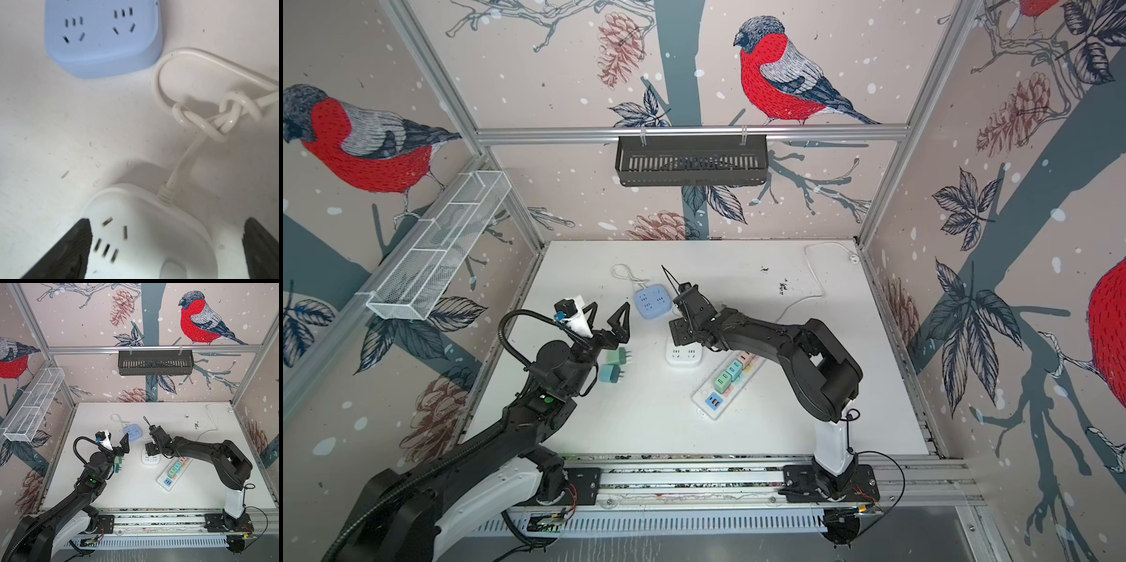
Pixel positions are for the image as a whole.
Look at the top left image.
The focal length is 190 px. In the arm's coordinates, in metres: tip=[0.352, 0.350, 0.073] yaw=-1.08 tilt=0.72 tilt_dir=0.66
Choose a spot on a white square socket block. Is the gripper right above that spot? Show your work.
White square socket block: pixel (149, 234)
Going straight down, the gripper lands at: (172, 213)
Gap right in the picture ≈ -0.014 m
Gap up in the picture ≈ -0.012 m
Picture right, in the arm's axes = (cos(yaw), sin(yaw)) = (cos(-1.08), sin(-1.08)) = (0.471, -0.882)
Picture up, in the arm's axes = (-sin(yaw), cos(yaw)) = (0.882, 0.471)
Move = gap right × picture right + gap up × picture up = -0.014 × (0.471, -0.882) + (-0.012) × (0.882, 0.471) = (-0.017, 0.007) m
Target = tip + move = (0.352, 0.350) + (-0.017, 0.007) = (0.335, 0.357) m
Length of the move = √((-0.017)² + 0.007²) = 0.018 m
Lined up (within 0.02 m)? 0.018 < 0.02, so yes
